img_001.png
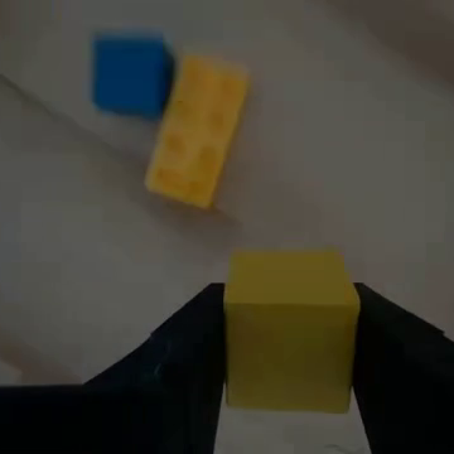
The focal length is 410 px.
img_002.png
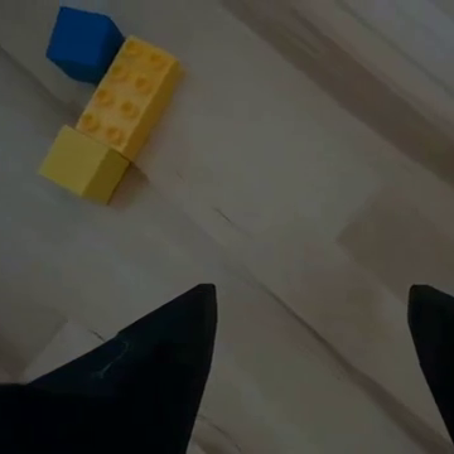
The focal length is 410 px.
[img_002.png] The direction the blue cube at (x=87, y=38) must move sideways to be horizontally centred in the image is right.
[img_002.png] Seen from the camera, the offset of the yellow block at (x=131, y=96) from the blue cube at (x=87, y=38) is 2.3 cm right, 3.0 cm down and 0.5 cm forward.
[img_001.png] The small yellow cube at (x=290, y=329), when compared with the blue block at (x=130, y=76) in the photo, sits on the right.
